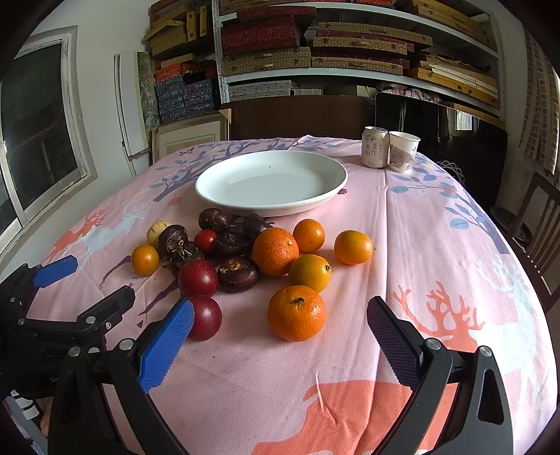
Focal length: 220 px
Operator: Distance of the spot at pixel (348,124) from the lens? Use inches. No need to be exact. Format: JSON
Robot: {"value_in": 41}
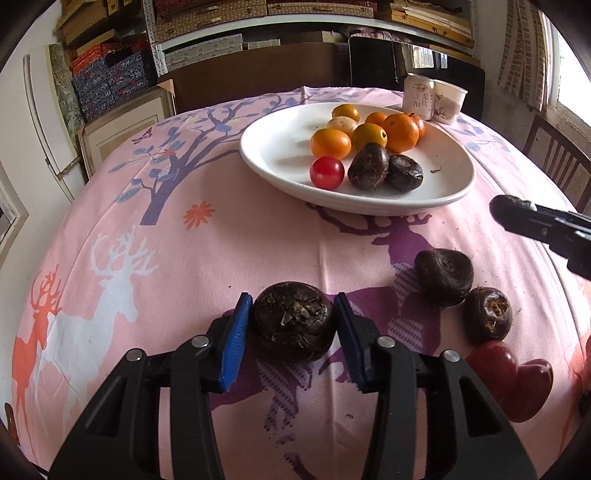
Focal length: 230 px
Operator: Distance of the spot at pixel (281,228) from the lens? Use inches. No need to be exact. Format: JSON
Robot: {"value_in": 7}
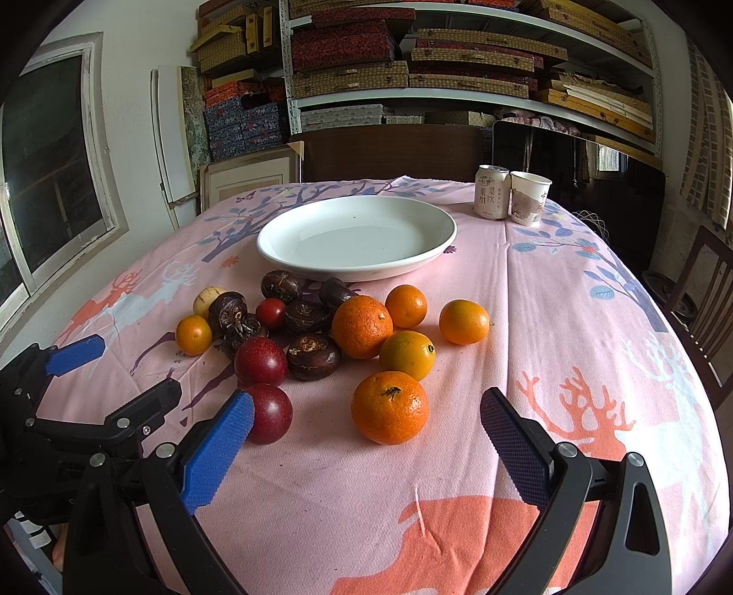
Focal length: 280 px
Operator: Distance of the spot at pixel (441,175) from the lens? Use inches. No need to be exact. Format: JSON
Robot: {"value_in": 43}
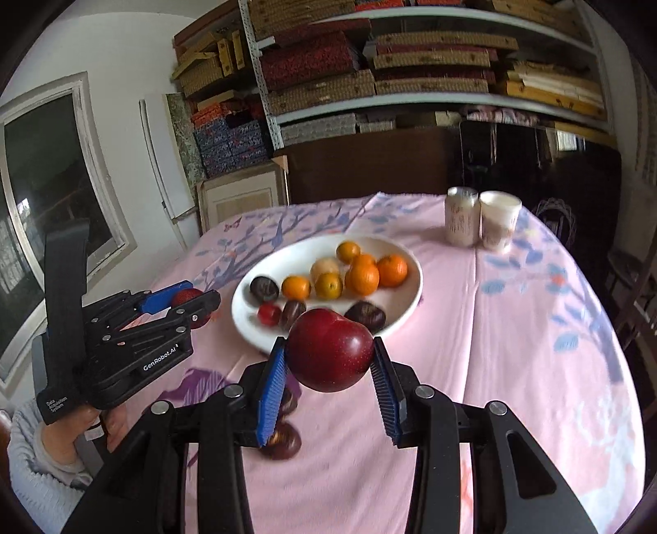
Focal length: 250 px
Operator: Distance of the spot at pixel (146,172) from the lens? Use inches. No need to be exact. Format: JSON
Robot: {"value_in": 42}
